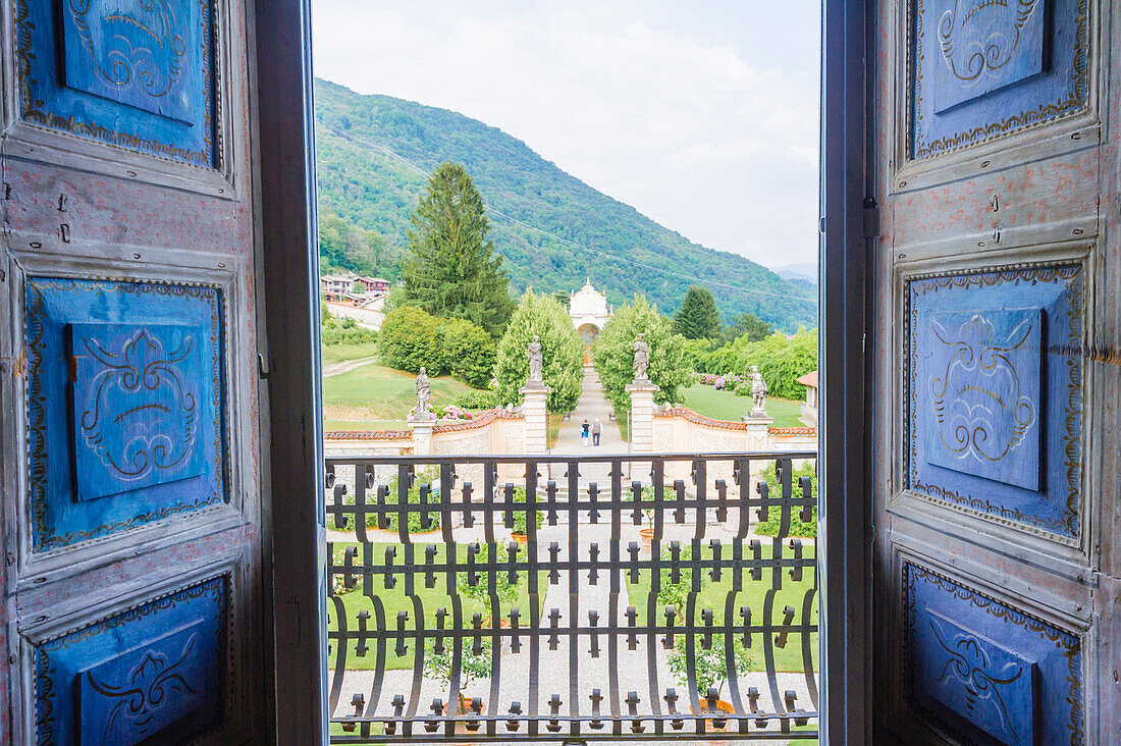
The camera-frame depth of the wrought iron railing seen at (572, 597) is 2.01 m.
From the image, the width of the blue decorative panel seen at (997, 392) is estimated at 0.37 m.
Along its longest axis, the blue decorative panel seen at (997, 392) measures 0.54 m.
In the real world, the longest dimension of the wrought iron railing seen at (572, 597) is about 1.35 m.
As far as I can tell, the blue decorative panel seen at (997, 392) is 1.55 m from the camera.
